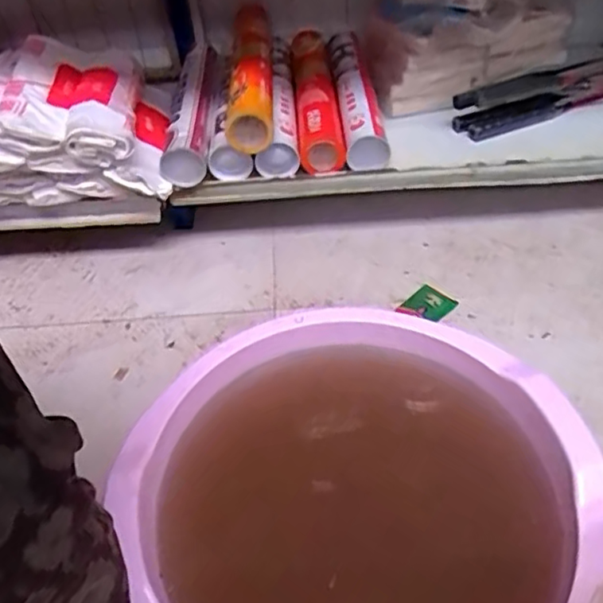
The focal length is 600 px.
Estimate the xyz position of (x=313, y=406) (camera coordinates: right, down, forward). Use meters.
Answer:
(0.026, 0.237, 1.351)

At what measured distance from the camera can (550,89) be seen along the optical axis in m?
0.97

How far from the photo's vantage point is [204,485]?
5.980 feet

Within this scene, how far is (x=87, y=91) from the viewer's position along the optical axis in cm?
84.8

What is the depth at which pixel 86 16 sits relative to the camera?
100.5 cm

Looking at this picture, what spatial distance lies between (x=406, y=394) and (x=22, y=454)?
1228 millimetres

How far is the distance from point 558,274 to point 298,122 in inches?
17.44

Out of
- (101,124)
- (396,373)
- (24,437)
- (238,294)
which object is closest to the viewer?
(24,437)

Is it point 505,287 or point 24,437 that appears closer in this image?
point 24,437

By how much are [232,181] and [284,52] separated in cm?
30.6

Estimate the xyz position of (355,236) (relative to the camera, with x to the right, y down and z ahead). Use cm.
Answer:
(8.9, -10.6, 97.9)

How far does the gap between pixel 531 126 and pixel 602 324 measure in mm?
321

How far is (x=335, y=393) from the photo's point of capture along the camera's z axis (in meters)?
1.33

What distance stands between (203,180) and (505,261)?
464mm

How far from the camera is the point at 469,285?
0.90 meters

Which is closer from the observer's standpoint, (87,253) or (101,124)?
(101,124)

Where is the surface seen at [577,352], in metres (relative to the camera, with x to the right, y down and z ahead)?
(0.375, 0.069, 0.812)

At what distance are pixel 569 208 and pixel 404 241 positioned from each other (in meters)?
0.35

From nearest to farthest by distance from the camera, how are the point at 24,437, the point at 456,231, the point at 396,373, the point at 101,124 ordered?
1. the point at 24,437
2. the point at 101,124
3. the point at 456,231
4. the point at 396,373

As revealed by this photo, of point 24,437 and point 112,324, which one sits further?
point 112,324

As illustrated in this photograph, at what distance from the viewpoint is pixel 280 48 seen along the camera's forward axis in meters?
1.04

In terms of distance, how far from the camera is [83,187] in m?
0.83

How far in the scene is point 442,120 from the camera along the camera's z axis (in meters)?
0.95
